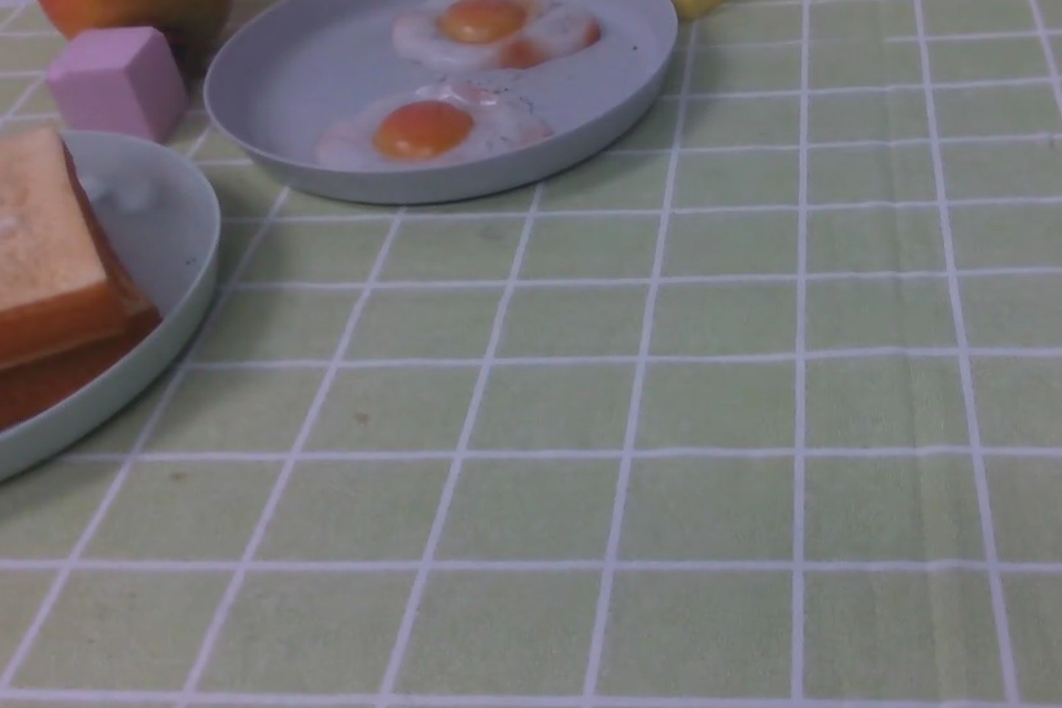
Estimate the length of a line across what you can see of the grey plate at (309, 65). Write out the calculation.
Actual size ≈ 18.6 cm
Edges: (207, 107), (675, 46)
Apparent size = sqrt((675 - 207)^2 + (107 - 46)^2) = 472 px
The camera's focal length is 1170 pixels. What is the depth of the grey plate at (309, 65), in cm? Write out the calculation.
Depth = focal length * actual size / apparent size = 1170 * 18.6 / 472 = 46.1 cm
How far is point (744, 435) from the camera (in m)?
0.332
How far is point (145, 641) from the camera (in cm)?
29.6
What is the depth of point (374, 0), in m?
0.530
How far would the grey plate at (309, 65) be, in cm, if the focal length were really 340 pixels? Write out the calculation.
Depth = focal length * actual size / apparent size = 340 * 18.6 / 472 = 13.4 cm
